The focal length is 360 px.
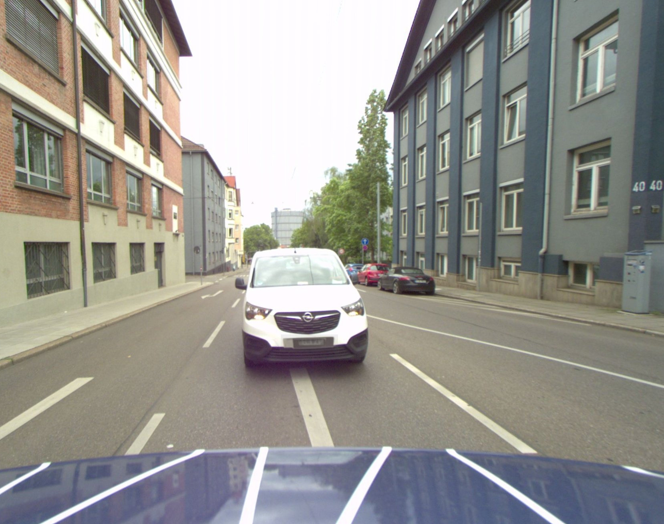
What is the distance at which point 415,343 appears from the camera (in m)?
7.56

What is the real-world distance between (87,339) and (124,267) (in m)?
8.58

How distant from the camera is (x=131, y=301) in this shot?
47.6 feet

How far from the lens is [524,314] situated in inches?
510

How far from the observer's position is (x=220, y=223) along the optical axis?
49658mm

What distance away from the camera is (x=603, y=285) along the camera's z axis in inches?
508

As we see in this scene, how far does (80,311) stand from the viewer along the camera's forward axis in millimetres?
11104

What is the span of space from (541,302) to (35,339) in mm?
16396

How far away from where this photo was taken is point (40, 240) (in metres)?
9.01

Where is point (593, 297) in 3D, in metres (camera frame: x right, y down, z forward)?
(8.10, 1.13, 13.46)

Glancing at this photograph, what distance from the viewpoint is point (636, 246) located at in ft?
39.1

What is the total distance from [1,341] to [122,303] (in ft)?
23.5

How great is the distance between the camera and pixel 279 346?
14.8 ft

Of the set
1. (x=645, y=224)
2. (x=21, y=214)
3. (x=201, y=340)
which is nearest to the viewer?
(x=201, y=340)

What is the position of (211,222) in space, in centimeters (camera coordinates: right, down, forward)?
(-1459, -473, 4116)

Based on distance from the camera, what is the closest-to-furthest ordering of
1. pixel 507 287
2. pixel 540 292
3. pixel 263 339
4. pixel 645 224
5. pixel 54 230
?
1. pixel 263 339
2. pixel 54 230
3. pixel 645 224
4. pixel 540 292
5. pixel 507 287

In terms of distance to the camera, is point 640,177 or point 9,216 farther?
point 640,177

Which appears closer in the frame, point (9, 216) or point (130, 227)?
point (9, 216)

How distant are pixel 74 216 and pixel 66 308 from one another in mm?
3143

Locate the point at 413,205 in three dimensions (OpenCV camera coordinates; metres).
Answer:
(5.26, -3.92, 26.96)

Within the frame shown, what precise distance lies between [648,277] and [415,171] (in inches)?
672

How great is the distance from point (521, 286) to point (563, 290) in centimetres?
189

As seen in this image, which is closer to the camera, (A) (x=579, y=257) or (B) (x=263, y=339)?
(B) (x=263, y=339)
